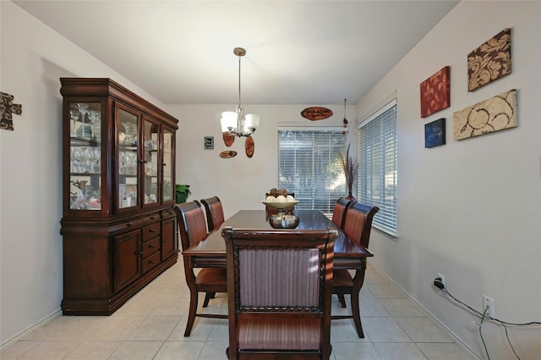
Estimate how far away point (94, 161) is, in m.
2.217
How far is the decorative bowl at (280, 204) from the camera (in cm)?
218.4
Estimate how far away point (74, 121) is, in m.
2.172
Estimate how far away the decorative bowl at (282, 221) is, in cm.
191.7
